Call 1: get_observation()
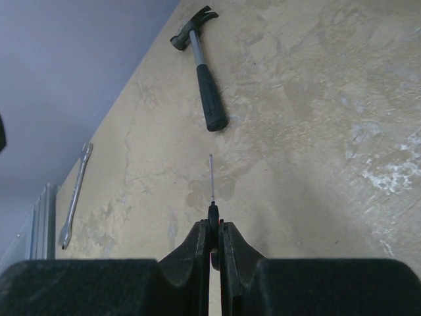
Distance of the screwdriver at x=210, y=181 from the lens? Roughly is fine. 24 centimeters
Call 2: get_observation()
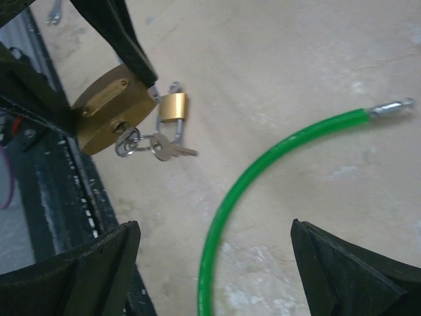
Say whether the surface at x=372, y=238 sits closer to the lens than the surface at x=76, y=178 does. Yes
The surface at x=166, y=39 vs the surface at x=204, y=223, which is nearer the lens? The surface at x=204, y=223
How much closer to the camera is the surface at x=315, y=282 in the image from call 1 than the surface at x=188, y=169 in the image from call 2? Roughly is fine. 29 centimeters
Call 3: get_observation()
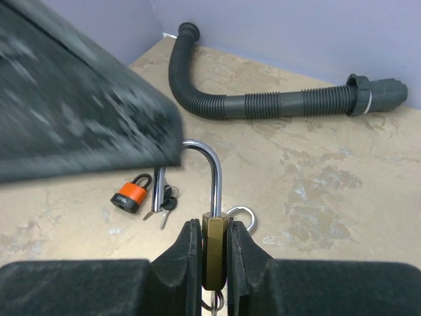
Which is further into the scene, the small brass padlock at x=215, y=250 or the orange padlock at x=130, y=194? The orange padlock
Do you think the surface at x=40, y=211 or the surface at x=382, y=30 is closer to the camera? The surface at x=382, y=30
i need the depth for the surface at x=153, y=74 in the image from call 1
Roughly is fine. 39 centimeters
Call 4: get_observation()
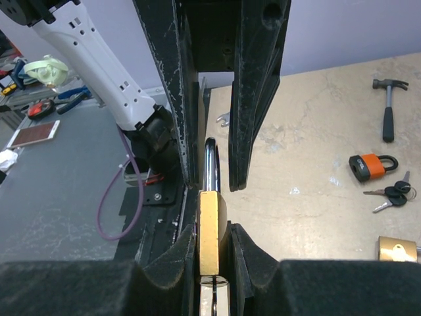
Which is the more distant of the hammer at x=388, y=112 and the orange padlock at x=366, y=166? The hammer
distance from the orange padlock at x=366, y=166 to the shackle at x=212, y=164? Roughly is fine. 42 centimeters
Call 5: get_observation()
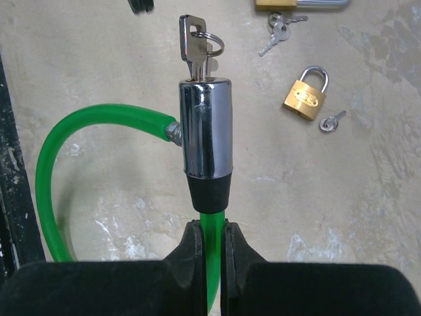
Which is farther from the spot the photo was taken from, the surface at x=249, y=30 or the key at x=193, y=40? The surface at x=249, y=30
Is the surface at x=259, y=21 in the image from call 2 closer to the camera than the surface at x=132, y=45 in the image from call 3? Yes
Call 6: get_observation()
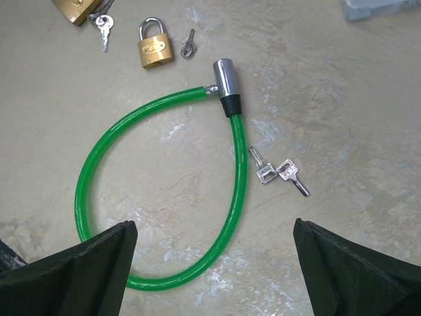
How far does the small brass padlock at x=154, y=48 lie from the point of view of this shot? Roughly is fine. 32 centimeters
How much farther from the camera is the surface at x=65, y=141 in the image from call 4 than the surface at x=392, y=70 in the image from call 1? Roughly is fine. 62 centimeters
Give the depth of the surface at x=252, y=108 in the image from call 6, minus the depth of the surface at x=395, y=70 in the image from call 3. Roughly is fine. -15 centimeters
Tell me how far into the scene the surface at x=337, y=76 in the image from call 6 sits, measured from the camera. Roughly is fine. 29 centimeters
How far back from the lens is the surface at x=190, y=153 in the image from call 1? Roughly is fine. 28 centimeters
